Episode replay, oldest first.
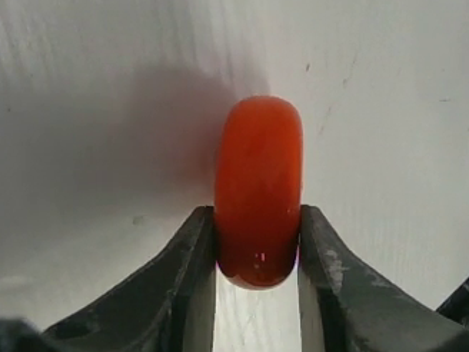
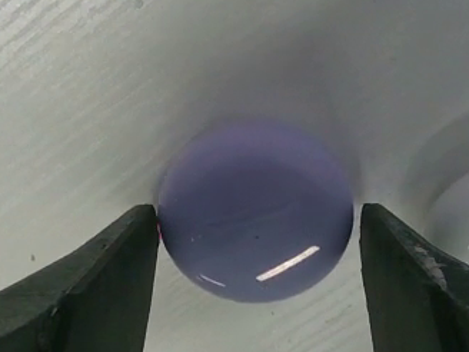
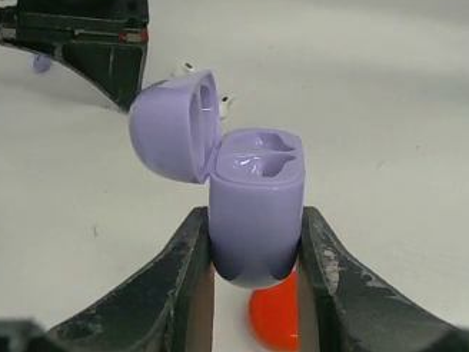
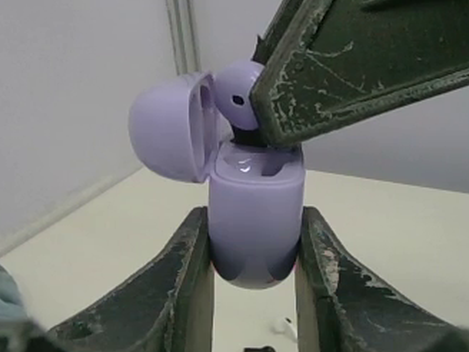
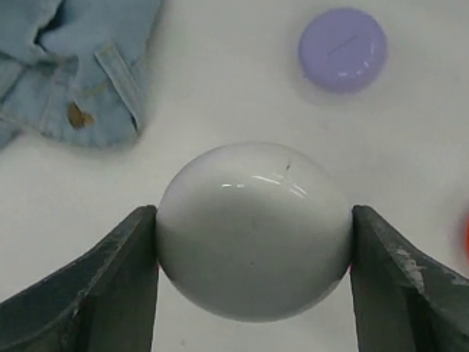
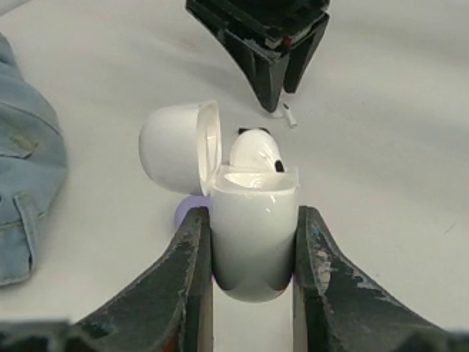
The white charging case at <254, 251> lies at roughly 4.7 inches from the camera.
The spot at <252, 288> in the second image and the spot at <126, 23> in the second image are 2.8 inches apart.
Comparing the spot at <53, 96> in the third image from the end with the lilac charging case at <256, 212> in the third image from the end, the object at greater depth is the spot at <53, 96> in the third image from the end.
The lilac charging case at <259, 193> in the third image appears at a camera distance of 4.3 inches.
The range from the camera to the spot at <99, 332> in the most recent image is 2.9 inches.
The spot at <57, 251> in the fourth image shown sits 28.2 inches from the camera.
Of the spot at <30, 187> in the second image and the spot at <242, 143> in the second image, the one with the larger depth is the spot at <30, 187> in the second image.
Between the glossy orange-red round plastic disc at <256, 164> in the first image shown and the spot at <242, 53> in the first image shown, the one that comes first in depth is the glossy orange-red round plastic disc at <256, 164> in the first image shown.
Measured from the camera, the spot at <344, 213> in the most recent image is 17.3 inches away.
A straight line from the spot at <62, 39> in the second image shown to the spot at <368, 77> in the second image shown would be 3.0 inches long.
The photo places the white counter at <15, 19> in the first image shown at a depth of 4.4 inches.
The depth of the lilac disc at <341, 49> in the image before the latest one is 11.7 inches.
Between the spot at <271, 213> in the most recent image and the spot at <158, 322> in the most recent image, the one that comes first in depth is the spot at <158, 322> in the most recent image.
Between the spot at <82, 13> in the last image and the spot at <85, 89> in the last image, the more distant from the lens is the spot at <82, 13> in the last image.
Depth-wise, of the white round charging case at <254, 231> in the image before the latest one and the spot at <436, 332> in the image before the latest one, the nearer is the spot at <436, 332> in the image before the latest one.
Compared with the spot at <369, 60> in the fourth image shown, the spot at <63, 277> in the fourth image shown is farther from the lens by 21.5 inches.
